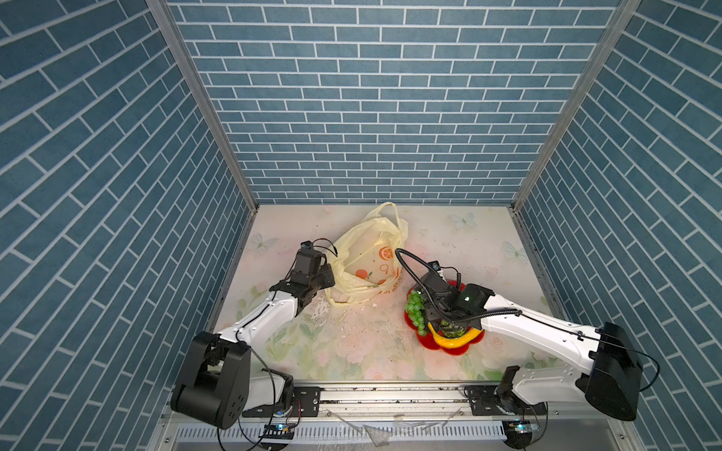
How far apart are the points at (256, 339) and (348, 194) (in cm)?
82.6
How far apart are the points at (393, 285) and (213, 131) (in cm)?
81.4
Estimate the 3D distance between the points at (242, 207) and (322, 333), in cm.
67.0
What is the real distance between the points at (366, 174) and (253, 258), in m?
0.56
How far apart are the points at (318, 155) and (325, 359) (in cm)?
72.5
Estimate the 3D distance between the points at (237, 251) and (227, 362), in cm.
80.2
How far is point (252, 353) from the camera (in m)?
0.47
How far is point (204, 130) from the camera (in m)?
0.94
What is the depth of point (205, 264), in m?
0.92
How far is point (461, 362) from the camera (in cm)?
82.5
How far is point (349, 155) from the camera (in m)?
1.07
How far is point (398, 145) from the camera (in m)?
1.04
